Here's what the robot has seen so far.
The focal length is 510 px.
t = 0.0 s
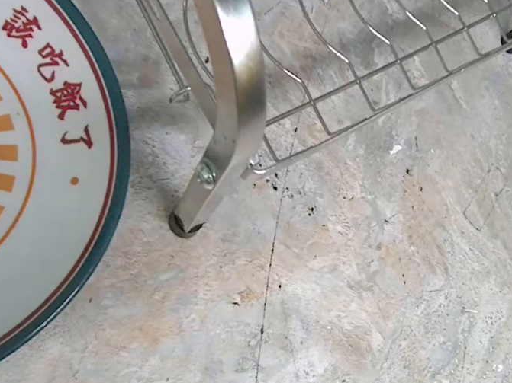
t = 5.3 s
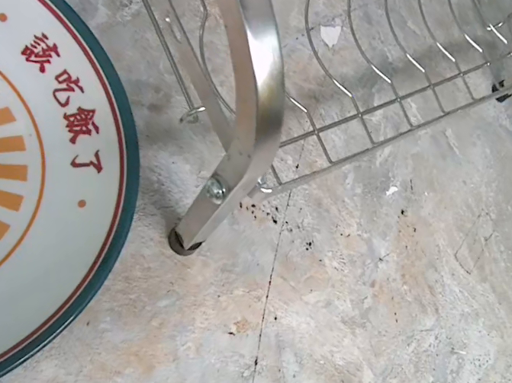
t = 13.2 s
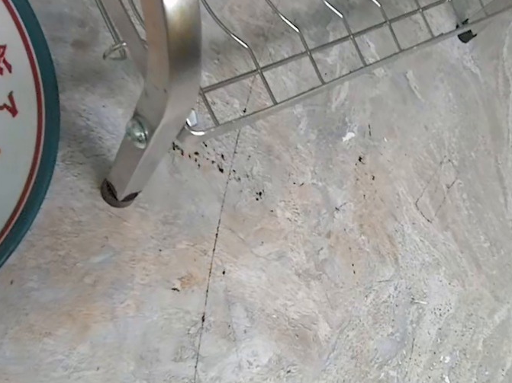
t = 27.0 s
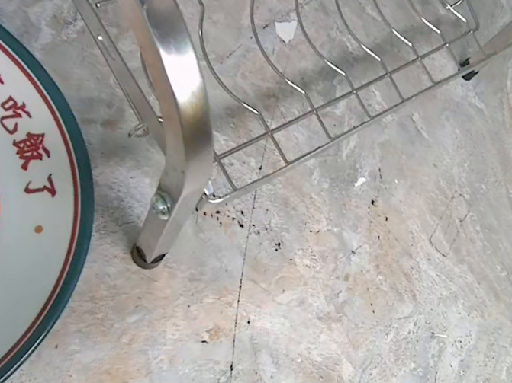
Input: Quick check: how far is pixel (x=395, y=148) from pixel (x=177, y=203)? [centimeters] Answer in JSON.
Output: {"estimate_cm": 22.0}
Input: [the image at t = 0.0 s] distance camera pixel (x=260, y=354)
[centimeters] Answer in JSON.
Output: {"estimate_cm": 27.4}
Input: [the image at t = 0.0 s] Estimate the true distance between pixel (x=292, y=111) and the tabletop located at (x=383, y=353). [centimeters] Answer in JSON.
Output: {"estimate_cm": 14.8}
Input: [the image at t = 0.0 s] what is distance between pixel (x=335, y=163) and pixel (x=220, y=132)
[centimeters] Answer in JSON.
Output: {"estimate_cm": 15.5}
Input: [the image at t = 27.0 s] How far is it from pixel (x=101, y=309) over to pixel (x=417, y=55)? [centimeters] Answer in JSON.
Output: {"estimate_cm": 29.8}
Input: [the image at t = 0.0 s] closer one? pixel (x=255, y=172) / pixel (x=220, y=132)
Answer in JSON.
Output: {"estimate": "pixel (x=220, y=132)"}
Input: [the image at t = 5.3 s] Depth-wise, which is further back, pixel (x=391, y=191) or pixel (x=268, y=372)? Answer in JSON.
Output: {"estimate": "pixel (x=391, y=191)"}
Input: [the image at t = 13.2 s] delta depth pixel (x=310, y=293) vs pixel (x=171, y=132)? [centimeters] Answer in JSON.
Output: {"estimate_cm": 10.3}
